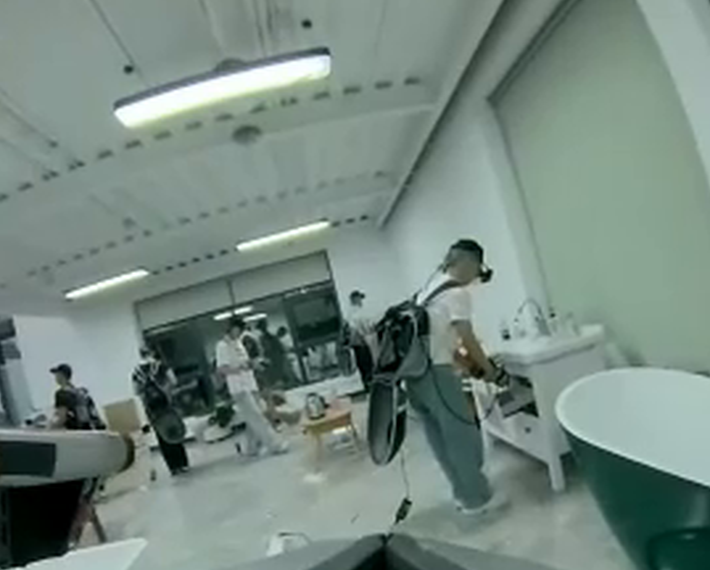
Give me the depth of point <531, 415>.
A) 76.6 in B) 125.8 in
A
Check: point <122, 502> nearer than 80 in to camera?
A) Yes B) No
B
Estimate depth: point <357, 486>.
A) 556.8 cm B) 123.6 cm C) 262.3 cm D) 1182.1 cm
C
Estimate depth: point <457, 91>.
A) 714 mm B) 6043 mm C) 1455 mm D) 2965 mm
D
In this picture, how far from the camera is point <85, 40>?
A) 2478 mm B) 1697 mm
B
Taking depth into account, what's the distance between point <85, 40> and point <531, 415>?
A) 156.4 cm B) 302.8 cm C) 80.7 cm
B
